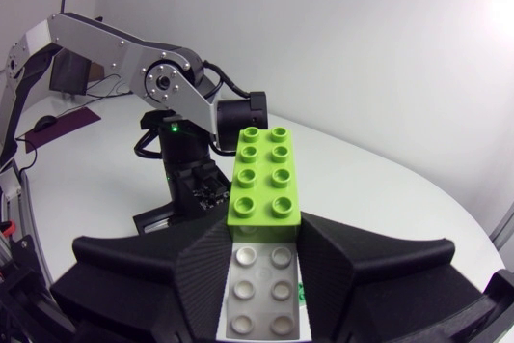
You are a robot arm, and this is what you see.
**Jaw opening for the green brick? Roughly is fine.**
3 cm.

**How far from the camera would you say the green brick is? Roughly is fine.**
10 cm.

